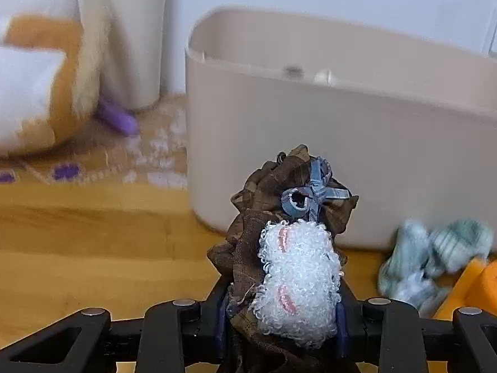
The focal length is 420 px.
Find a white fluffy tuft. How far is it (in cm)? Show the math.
Location: (297, 300)
Edges: (265, 278), (338, 288)
Apparent span = √((338 - 265)² + (288 - 278)²) = 74 px
Actual span ≈ 2.1 cm
Depth = focal length · actual span / apparent span = 420 · 2.1 / 74 = 11.9 cm
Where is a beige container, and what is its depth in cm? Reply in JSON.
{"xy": [436, 133], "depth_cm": 21.5}
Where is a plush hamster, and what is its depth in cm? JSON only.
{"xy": [32, 17], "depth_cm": 25.6}
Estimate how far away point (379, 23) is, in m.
0.475
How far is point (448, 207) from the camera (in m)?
0.249
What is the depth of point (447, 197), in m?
0.243
